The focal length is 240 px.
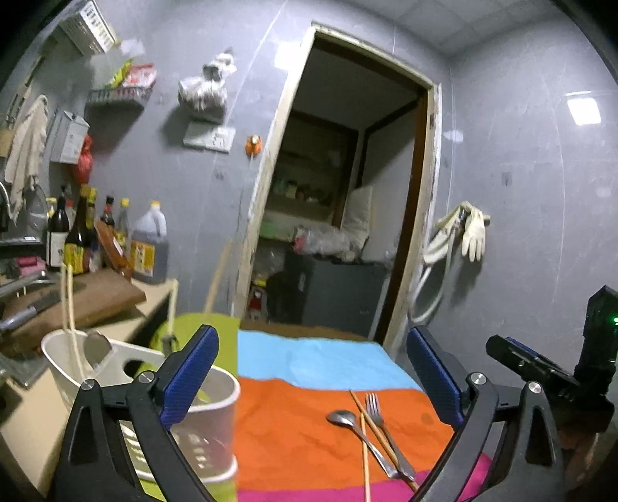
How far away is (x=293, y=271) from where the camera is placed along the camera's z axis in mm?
1502

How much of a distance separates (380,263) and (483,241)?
747 mm

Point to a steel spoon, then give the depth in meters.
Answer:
(361,434), 0.251 meters

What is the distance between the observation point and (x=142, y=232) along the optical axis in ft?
1.94

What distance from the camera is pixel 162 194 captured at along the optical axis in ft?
2.16

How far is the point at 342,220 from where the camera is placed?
2.12 meters

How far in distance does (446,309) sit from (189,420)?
1.04 meters

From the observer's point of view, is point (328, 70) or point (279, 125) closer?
point (279, 125)

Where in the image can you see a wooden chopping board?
[85, 297]

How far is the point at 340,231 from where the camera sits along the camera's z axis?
1451 millimetres

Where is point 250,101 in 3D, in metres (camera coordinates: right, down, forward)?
(-0.213, -0.567, 0.689)

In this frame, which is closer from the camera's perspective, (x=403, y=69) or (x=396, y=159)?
(x=403, y=69)

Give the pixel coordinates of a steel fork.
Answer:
[386,429]

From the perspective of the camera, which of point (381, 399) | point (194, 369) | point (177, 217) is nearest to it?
point (194, 369)

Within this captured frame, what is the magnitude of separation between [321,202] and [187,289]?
5.414 ft

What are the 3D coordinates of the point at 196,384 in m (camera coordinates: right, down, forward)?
(-0.049, 0.053, 0.083)

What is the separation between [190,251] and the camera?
72.0cm

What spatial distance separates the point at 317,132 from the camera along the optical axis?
2035mm

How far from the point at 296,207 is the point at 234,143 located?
1.42m

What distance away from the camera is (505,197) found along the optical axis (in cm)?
66.7

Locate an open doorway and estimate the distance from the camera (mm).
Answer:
(340, 216), 2135 mm

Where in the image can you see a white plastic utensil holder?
(115,366)
